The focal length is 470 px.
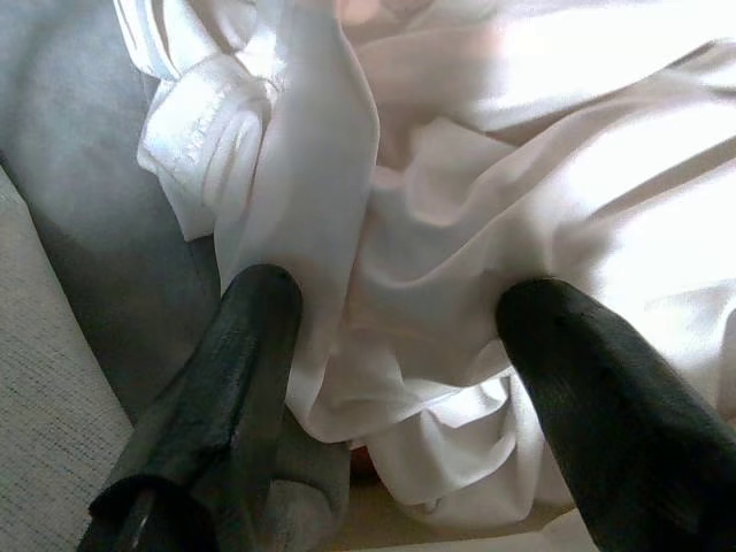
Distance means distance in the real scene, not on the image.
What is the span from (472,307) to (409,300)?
13 millimetres

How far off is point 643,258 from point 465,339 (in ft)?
0.131

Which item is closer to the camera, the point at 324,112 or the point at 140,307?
the point at 324,112

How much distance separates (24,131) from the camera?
0.424 ft

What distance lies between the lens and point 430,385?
11.2 centimetres

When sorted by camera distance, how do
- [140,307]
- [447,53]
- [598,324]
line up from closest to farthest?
[598,324], [447,53], [140,307]

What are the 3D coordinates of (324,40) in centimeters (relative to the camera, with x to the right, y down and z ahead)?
(-0.9, -4.9, 9.9)

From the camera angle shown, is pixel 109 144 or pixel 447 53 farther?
pixel 109 144

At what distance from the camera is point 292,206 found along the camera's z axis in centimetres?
10.1

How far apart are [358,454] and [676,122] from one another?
117 mm

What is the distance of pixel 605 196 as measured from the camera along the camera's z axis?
0.094 m

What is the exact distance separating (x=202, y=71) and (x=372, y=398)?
0.087m

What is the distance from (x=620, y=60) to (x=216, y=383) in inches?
3.87

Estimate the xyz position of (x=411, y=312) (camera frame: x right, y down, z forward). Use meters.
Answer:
(0.009, 0.009, 0.099)

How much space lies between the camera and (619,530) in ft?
0.210

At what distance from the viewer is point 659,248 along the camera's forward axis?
96 mm

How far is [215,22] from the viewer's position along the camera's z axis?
0.113 m

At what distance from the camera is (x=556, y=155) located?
9.3 centimetres

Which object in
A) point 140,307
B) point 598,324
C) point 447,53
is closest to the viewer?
point 598,324

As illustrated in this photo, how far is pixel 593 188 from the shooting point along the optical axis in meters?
0.093

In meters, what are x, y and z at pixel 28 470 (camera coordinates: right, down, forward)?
(-0.061, 0.036, 0.084)

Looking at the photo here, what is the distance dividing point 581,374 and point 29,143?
5.79 inches
